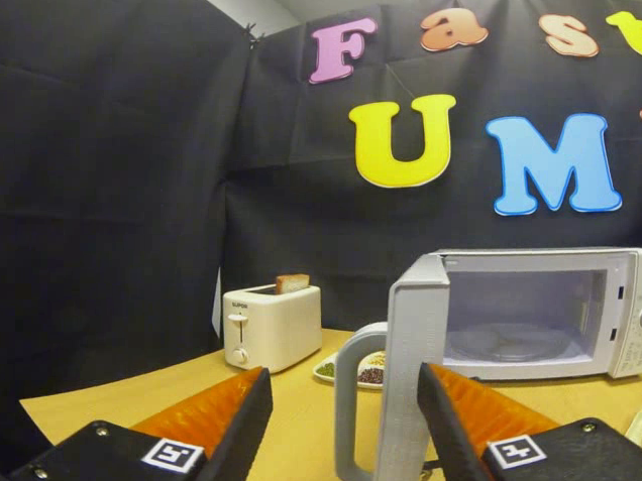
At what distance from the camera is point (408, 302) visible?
0.148 metres

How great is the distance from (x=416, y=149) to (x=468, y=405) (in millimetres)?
841

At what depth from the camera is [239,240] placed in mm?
1049

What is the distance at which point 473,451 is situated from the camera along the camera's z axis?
7.0 cm

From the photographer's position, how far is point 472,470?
6.1 cm

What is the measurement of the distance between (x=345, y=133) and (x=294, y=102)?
0.855ft

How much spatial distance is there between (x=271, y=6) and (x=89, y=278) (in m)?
2.342

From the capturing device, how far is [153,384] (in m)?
0.469

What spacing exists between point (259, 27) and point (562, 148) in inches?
55.32

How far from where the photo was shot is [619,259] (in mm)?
328

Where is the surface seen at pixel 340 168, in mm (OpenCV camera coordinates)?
(55, -236, 929)

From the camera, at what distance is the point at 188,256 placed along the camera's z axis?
0.944 m

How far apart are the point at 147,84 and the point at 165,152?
26.2 cm

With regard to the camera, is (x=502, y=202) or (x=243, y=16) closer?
(x=502, y=202)

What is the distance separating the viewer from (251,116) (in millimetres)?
1086

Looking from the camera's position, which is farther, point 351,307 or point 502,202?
point 351,307

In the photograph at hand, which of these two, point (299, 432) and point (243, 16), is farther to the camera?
point (243, 16)

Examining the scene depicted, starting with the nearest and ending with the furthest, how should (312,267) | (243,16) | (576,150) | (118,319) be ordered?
(576,150) → (118,319) → (312,267) → (243,16)

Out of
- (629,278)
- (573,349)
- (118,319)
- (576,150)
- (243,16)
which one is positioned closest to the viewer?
(629,278)

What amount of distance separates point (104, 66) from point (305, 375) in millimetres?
1025

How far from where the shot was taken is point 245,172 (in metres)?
1.060

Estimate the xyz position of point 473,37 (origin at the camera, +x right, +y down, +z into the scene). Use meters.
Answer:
(0.462, -0.736, 0.767)

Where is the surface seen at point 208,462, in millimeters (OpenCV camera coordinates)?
(-34, 72, 70)
